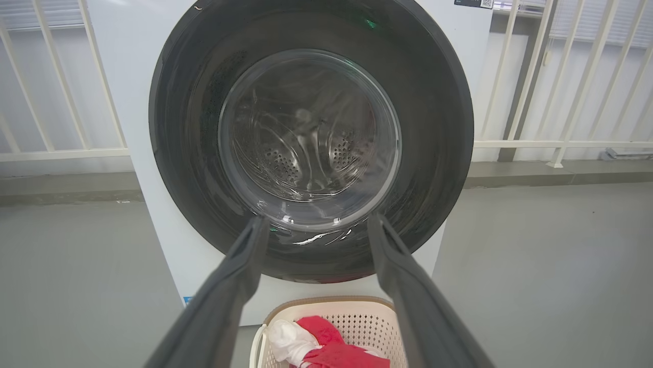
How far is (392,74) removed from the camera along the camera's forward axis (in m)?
0.38

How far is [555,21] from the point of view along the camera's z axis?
1.30 m

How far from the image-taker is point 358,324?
0.58 m

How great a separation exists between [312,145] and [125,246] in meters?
0.95

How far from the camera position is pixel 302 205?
20.91 inches

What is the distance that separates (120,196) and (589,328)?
1.91 m

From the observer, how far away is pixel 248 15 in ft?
1.05

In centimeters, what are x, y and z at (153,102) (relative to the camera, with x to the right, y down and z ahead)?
(-26.2, -14.3, 36.3)

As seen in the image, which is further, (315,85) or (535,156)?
(535,156)

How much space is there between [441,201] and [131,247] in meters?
1.11

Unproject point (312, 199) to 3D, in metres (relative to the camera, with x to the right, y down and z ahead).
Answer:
(-0.033, 0.005, 0.531)

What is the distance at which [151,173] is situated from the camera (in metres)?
0.44

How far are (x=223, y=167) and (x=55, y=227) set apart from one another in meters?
1.22

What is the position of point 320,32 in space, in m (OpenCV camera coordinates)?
(-0.011, -0.234, 0.347)

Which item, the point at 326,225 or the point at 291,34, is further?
the point at 326,225

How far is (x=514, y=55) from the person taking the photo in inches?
56.10

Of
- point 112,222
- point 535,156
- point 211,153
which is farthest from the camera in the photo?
point 535,156

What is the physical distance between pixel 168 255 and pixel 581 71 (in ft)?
7.46

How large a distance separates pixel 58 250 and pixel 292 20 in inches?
49.41

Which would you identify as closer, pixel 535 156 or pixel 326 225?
pixel 326 225

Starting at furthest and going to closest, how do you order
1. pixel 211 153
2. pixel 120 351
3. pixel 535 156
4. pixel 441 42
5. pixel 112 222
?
pixel 535 156, pixel 112 222, pixel 120 351, pixel 211 153, pixel 441 42

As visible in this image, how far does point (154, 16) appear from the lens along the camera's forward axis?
33.8 cm

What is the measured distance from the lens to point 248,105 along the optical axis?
0.43 m
